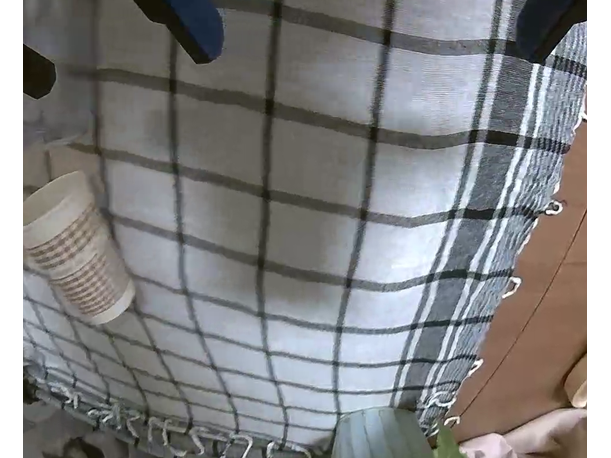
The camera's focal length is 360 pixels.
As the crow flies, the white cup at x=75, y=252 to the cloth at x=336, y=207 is 174 millimeters.
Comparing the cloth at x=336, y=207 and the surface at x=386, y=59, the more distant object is the cloth at x=336, y=207.
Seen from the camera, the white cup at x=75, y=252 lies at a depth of 197 millimeters.
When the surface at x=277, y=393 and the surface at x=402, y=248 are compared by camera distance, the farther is the surface at x=277, y=393.
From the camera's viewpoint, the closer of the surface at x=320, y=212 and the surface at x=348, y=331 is the surface at x=320, y=212.
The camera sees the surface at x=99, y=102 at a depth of 194 millimeters.
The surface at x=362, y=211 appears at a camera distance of 219 millimeters.
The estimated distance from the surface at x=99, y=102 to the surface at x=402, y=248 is 222 millimeters.
